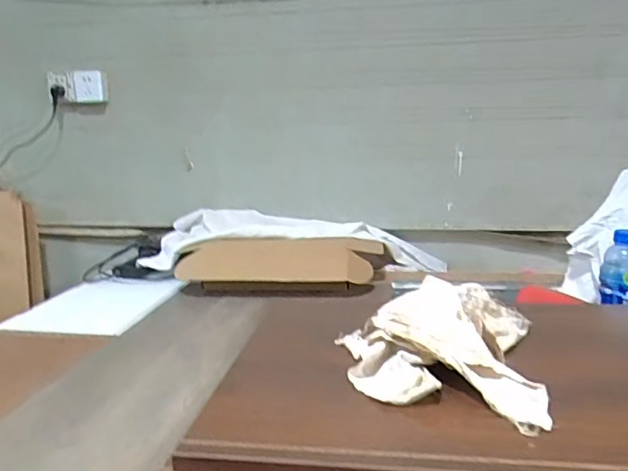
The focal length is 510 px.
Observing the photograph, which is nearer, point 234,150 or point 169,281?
point 169,281

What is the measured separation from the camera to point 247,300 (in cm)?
121.7

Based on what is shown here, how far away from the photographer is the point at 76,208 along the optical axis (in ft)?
5.712

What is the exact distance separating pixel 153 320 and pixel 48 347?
206mm

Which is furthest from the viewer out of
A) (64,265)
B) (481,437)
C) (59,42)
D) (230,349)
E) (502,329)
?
(64,265)

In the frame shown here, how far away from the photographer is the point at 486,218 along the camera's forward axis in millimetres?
1376

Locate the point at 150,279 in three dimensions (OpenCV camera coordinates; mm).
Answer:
(-451, 120, 1395)

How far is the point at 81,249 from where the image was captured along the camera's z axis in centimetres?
170.1

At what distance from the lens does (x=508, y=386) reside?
44.0 centimetres

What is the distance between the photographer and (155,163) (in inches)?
69.78

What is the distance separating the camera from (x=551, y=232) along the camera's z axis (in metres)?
1.365

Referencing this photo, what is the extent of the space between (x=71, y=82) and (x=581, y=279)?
60.77 inches

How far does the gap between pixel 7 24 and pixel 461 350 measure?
164.4 centimetres

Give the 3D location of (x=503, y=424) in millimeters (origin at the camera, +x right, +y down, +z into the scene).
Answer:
(152, 152, 405)

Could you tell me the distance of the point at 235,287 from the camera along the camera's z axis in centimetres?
122.7

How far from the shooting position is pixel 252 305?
1.177m

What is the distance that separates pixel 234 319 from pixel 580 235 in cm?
72.4

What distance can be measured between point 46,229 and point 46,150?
25.7 centimetres

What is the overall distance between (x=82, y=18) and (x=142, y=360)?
3.776 ft

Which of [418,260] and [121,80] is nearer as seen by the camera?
[418,260]

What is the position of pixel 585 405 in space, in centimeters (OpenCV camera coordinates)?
(23.0, 14.4, 42.6)

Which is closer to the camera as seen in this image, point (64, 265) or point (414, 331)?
point (414, 331)

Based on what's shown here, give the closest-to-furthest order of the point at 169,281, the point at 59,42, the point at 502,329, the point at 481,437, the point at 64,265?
the point at 481,437 < the point at 502,329 < the point at 169,281 < the point at 59,42 < the point at 64,265
